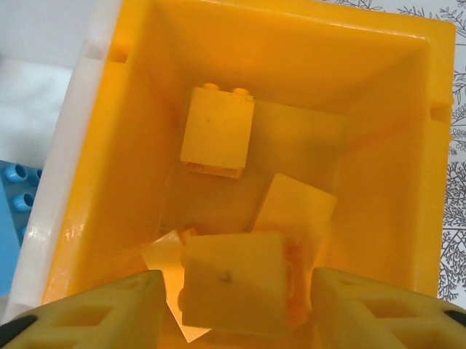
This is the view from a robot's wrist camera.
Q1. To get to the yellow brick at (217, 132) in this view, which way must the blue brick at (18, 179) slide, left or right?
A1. Right

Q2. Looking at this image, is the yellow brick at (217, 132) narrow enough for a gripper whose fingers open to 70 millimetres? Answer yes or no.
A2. Yes

